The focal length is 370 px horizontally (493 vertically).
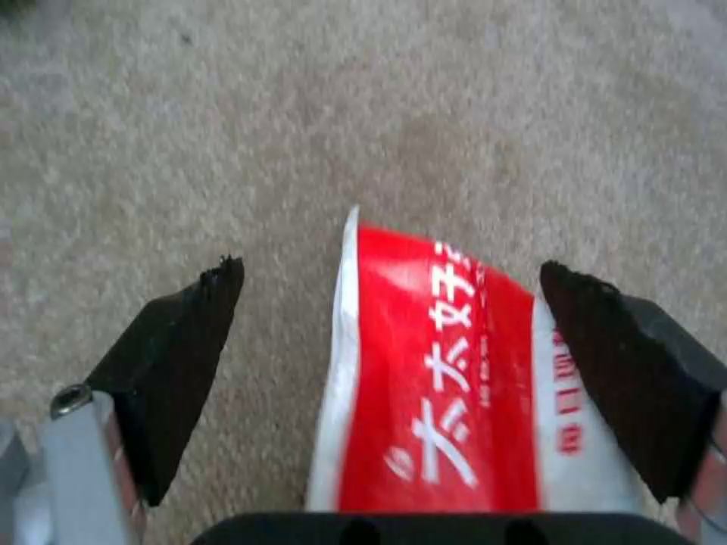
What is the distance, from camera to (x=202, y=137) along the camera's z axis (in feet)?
0.574

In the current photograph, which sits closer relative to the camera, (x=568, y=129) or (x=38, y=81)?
(x=38, y=81)

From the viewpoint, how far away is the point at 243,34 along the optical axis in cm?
19.8

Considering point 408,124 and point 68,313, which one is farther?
point 408,124

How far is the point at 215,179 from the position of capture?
170mm

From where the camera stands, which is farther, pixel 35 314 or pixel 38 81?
pixel 38 81

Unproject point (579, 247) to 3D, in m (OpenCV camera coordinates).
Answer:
(0.113, -0.011, 0.194)

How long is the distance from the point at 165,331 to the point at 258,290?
0.078 meters

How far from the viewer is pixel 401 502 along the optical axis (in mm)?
126

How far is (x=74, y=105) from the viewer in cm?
16.7

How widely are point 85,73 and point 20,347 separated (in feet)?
0.328

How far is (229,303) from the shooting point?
0.111 meters

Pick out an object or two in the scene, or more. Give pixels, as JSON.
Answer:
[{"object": "red-and-white packet", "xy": [447, 378]}]

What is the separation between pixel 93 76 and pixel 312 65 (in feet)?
0.344

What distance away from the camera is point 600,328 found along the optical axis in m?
0.095

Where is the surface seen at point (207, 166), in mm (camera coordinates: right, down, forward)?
(-73, -38, 171)

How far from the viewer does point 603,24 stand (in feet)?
0.857

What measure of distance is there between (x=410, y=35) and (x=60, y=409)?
21.7cm
